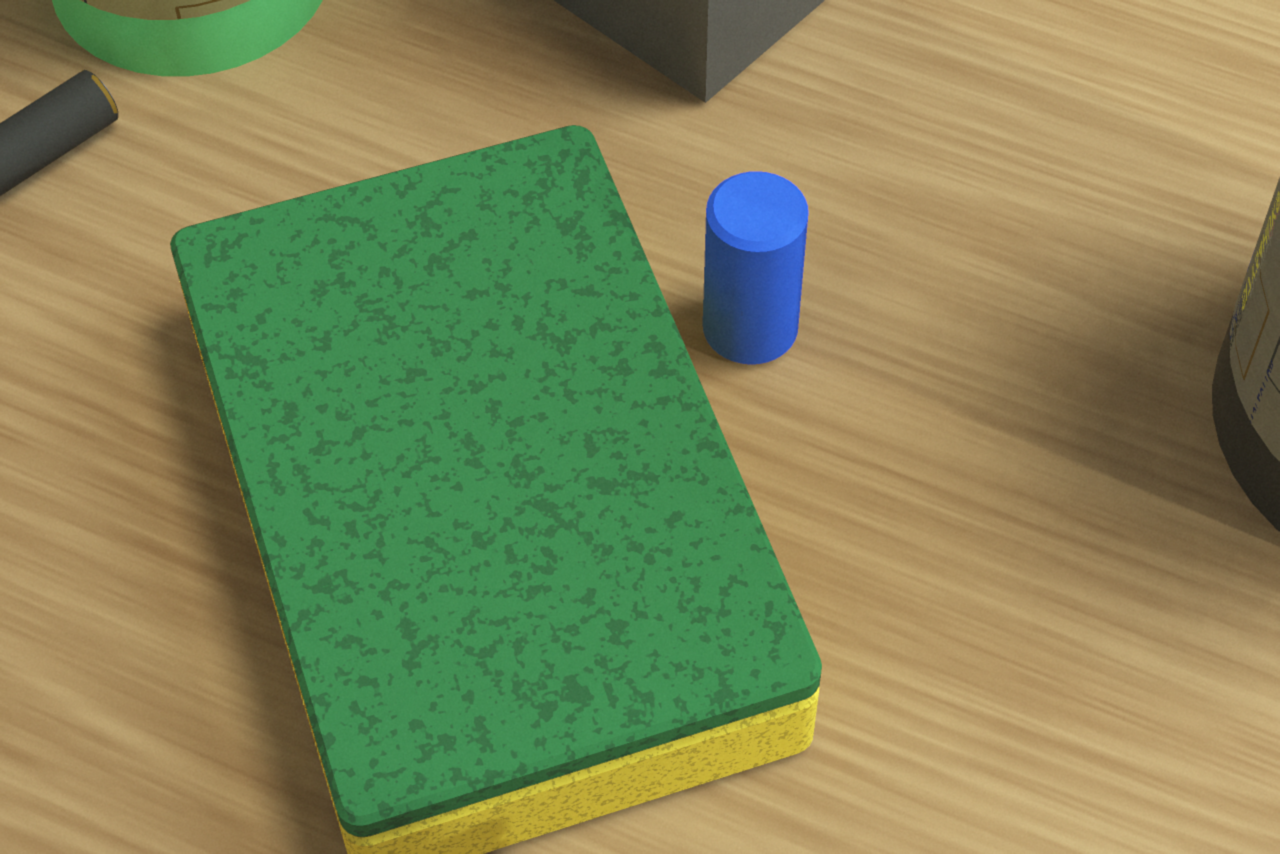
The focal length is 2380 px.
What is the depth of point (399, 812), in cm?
32.7
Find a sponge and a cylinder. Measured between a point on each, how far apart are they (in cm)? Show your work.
Sponge: at (492, 501), depth ~ 35.4 cm
Cylinder: at (753, 266), depth ~ 37.3 cm
Difference across the image ~ 5.4 cm
Depth difference = 37.3 - 35.4 = 1.9 cm
Total distance = sqrt(difference across the image**2 + depth difference**2) = sqrt(5.4**2 + 1.9**2) = 5.7 cm
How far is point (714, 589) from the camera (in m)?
0.345
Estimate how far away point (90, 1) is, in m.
0.421
